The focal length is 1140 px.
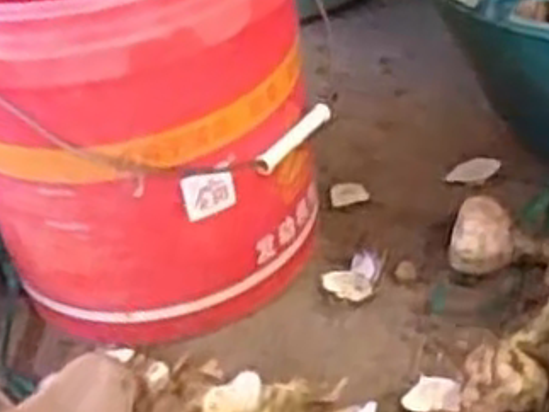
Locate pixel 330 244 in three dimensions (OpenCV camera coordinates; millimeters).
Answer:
(43, 29, 867)

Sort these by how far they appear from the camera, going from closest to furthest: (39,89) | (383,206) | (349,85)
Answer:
(39,89) < (383,206) < (349,85)

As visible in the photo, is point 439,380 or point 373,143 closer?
point 439,380

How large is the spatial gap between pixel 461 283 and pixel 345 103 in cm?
28.0

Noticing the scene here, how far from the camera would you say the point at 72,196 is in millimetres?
715

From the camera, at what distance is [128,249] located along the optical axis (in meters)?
0.734

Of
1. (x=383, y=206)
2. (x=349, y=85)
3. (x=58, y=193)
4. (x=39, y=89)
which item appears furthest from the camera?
(x=349, y=85)

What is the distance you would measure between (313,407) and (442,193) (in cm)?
24.1

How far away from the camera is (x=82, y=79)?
0.645 metres

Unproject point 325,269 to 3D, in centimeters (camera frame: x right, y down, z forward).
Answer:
(3.7, 4.6, 83.0)

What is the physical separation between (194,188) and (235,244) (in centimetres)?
5.0

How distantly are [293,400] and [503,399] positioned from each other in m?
0.135

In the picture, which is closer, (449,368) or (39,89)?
(39,89)

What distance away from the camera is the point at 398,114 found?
99.0cm

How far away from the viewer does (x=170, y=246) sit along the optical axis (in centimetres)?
73.2

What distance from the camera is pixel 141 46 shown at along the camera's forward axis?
0.633m

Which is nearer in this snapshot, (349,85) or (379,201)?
(379,201)

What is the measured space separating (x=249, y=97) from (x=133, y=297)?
156 mm

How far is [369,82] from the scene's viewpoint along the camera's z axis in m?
1.043

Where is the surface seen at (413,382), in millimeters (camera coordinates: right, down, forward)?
(88, 110, 722)

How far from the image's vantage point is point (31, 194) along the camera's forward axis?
725 millimetres

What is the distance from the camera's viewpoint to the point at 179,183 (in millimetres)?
712

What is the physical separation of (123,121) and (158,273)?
0.393 feet
